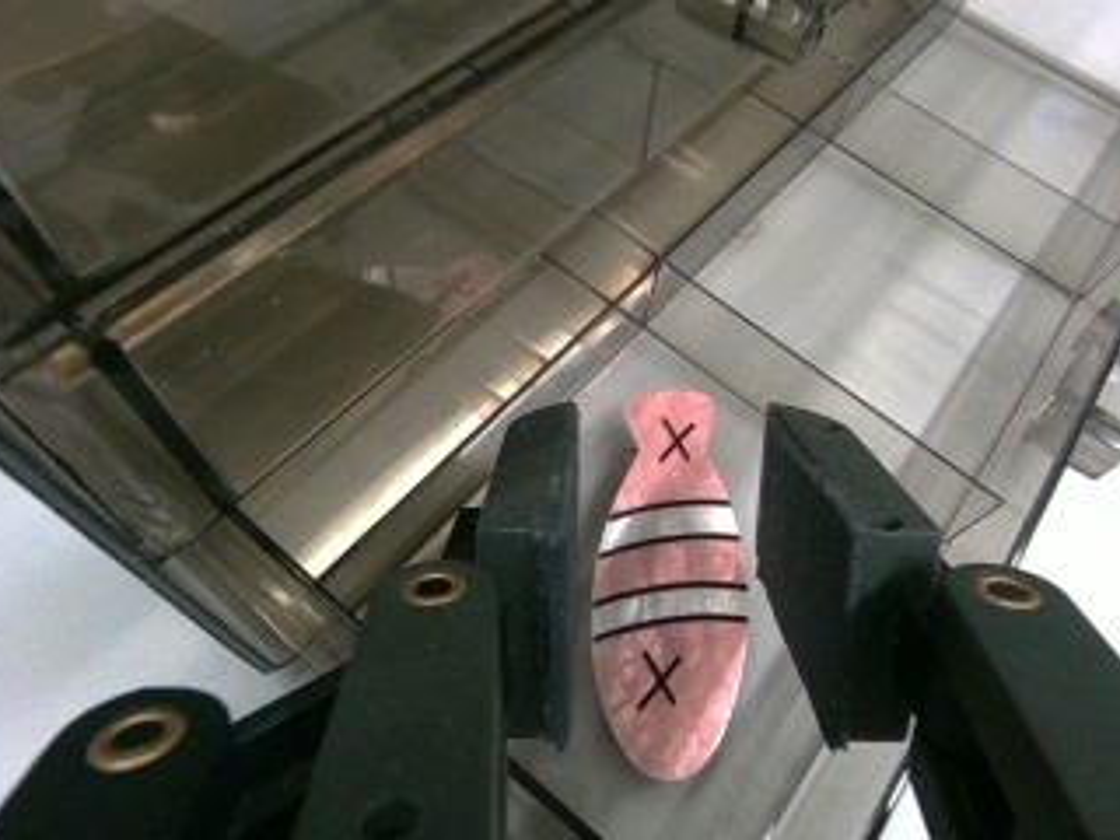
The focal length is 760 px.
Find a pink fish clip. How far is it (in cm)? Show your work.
Location: (670, 621)
Edges: (670, 393), (670, 778)
Size in pixels = 778 - 393 = 385 px
Real size ≈ 5.0 cm
Distance from the camera = focal length × real size / size in pixels = 760 × 5.0 / 385 = 9.9 cm
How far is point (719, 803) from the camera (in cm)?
10.5
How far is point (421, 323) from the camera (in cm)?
8.8
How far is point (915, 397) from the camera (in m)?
0.142
